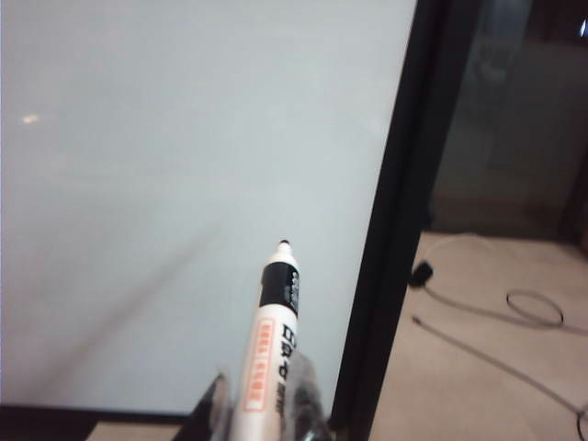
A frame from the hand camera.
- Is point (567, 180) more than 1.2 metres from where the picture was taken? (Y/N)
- Y.
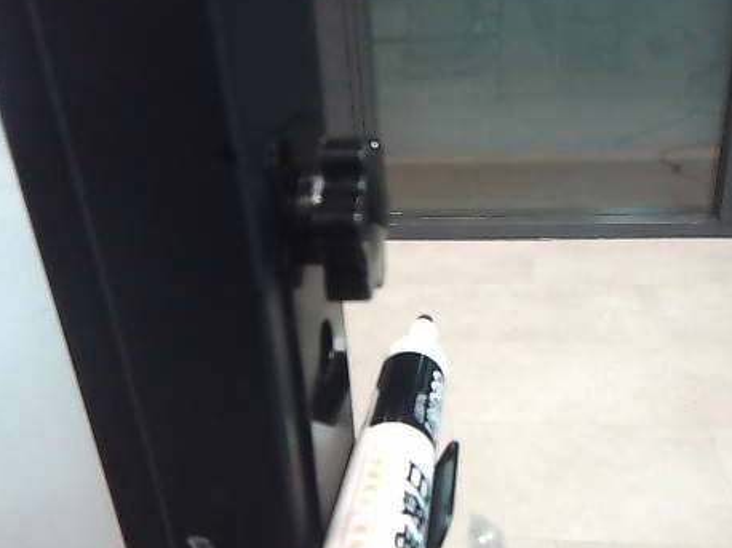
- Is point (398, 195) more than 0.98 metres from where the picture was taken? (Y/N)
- Y.
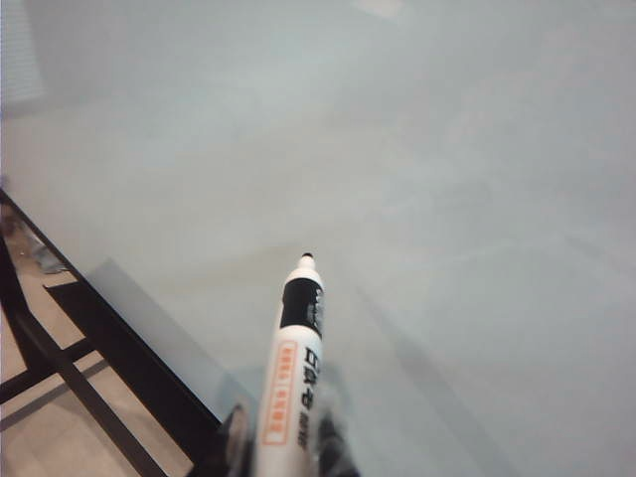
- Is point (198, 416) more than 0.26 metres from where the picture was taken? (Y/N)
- Y.
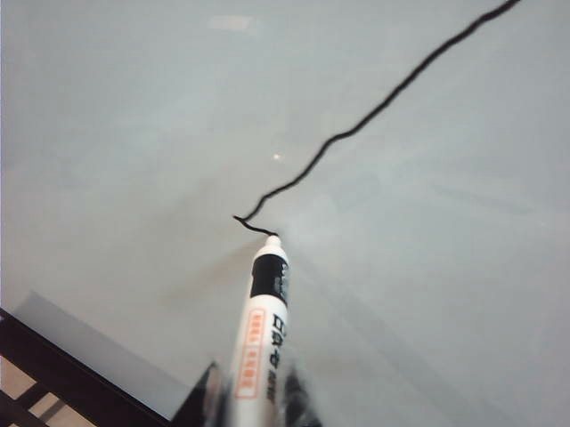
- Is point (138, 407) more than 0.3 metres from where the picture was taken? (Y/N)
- Y.
